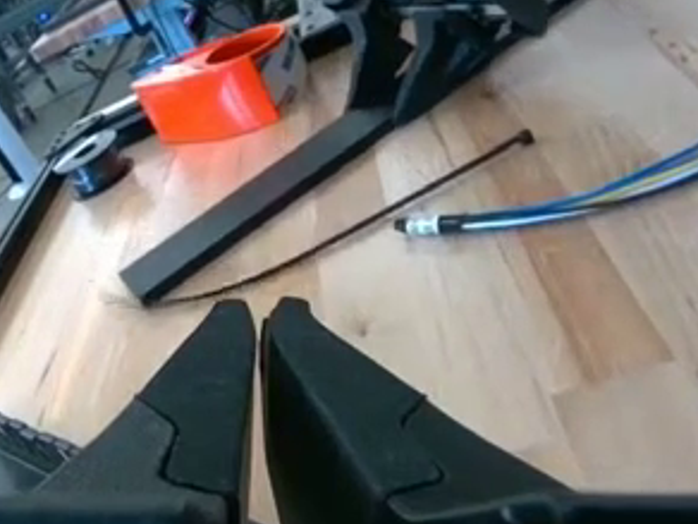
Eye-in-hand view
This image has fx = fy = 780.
How far off is pixel (x=309, y=137) from whoever took this picture? Use cm. Round it.
~57 cm
Tell me if pixel (x=94, y=13) is farther away than pixel (x=22, y=317).
yes
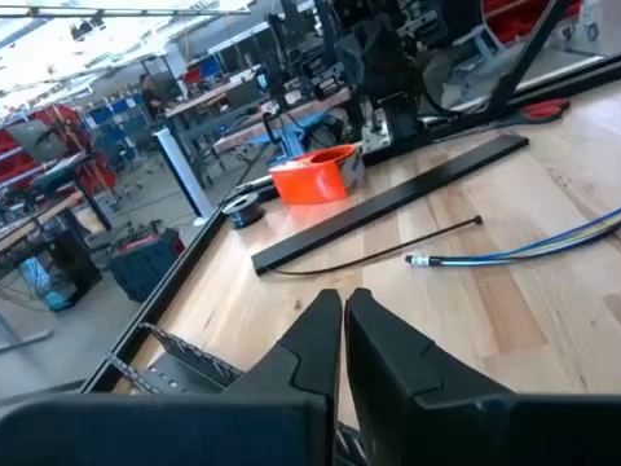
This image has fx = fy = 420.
How far off is the thin black ziptie at (x=387, y=253) from whoever took this picture? Use cm. Round it.
~46 cm
Tell me if pixel (x=338, y=357) is farther away than pixel (x=64, y=114).
no
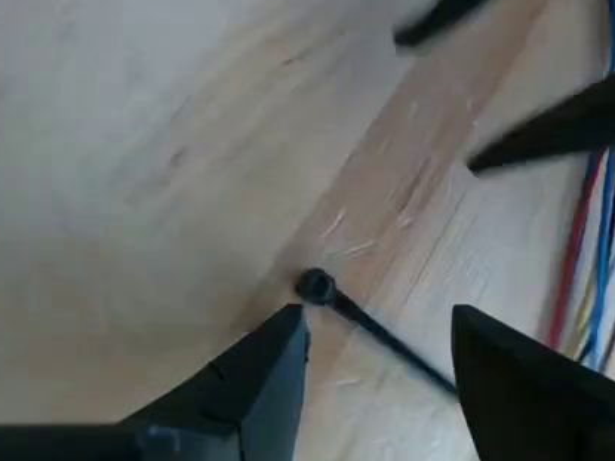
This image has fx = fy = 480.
How far off is pixel (x=206, y=323) from whoever took this picture? Use cm. Round it.
~10 cm
Tell me if pixel (x=306, y=188) is farther away than pixel (x=36, y=217).
yes
